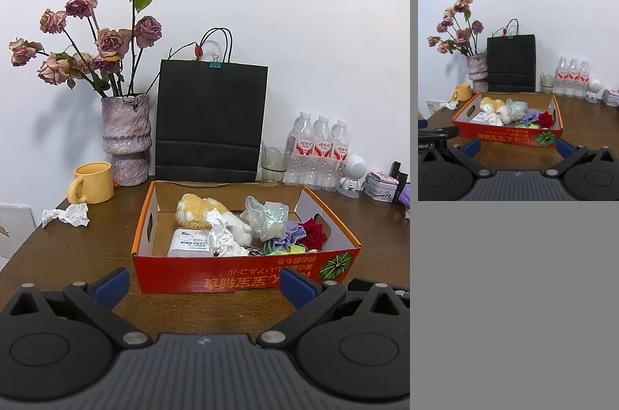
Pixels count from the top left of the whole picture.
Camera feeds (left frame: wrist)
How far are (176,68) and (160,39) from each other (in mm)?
153

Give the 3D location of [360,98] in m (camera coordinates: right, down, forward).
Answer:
(0.491, -0.341, 0.568)

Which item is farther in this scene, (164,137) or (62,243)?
(164,137)

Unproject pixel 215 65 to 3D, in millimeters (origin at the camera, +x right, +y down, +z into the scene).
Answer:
(23, -324, 479)

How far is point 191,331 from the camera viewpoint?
0.252 m

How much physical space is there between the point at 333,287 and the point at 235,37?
65.3 centimetres

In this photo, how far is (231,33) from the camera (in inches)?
20.16

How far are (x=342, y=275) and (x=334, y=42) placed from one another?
25.29 inches

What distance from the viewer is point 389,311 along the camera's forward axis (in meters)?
0.065

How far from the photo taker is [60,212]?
0.435m

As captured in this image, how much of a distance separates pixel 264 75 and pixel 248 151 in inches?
7.46

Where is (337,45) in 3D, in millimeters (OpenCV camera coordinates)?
(395, -479, 498)

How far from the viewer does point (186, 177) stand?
1.925 ft

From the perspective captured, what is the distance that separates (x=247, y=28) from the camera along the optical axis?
19.79 inches

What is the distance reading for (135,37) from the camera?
39.2 centimetres

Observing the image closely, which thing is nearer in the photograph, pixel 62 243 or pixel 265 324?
pixel 265 324

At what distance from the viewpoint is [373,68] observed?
51.4 cm

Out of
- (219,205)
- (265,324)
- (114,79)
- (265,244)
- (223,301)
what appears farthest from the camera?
(114,79)

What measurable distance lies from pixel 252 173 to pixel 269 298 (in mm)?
349

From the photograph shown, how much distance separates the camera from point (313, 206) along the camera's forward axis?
449 mm

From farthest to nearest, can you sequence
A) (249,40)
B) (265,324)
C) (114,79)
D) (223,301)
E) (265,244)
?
(249,40) > (114,79) > (265,244) > (223,301) > (265,324)

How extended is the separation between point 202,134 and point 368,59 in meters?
0.606

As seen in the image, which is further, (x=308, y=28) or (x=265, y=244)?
(x=308, y=28)
